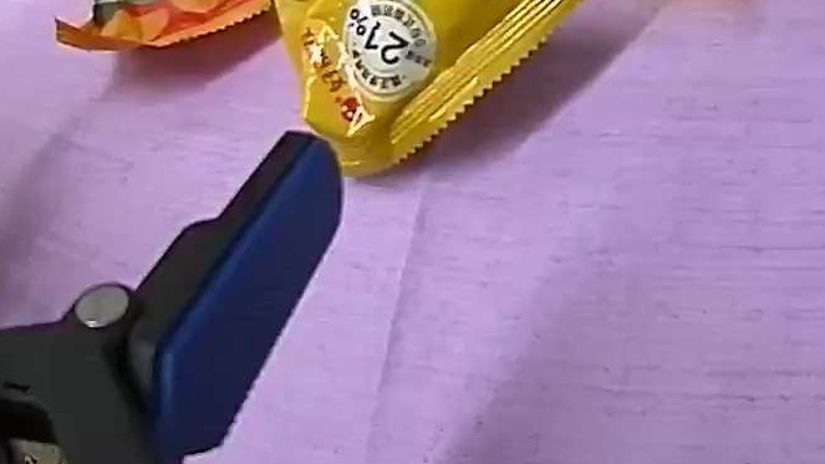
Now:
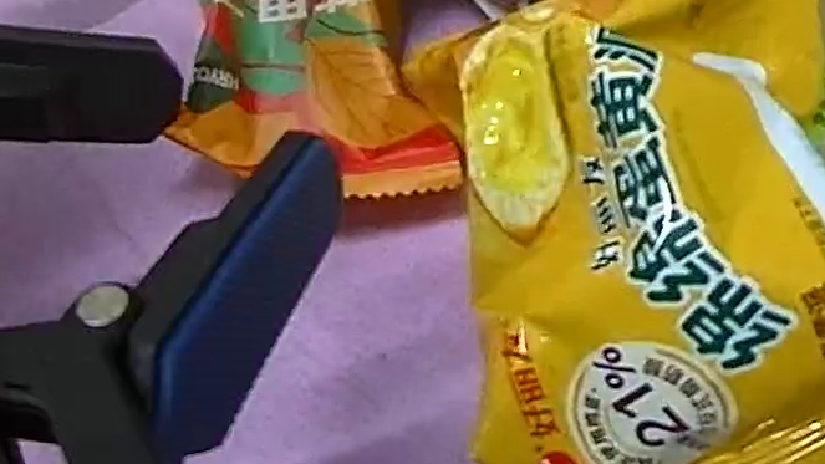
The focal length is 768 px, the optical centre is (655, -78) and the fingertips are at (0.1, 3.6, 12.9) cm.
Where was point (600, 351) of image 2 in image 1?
[348, 15]
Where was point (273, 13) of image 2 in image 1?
out of view
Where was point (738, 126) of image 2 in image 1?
out of view
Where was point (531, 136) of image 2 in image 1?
out of view
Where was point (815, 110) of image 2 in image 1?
out of view
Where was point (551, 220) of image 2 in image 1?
out of view
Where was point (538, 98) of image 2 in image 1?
out of view
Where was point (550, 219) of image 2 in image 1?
out of view
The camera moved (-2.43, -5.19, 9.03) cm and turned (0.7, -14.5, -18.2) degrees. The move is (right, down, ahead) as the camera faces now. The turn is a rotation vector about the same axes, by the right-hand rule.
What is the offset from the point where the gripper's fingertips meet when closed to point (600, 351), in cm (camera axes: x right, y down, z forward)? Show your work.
In image 1: (348, 15)
Lens distortion: too large to triangulate
Depth ≈ 9.4 cm
Right of the camera ≈ -0.8 cm
Down from the camera ≈ 6.0 cm
Offset = (right, down, depth) - fingertips = (-0.8, 6.0, 9.4) - (0.1, 3.6, 12.9) = (-0.9, 2.4, -3.5) cm
Would closing now pinch that exact spot? maybe
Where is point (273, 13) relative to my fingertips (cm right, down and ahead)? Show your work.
In image 1: out of view, so can't triangulate
Depth ≈ 15.5 cm
Right of the camera ≈ -8.5 cm
Down from the camera ≈ 2.0 cm
Offset = (right, down, depth) - fingertips = (-8.5, 2.0, 15.5) - (0.1, 3.6, 12.9) = (-8.6, -1.6, 2.6) cm
Would closing now pinch that exact spot? no
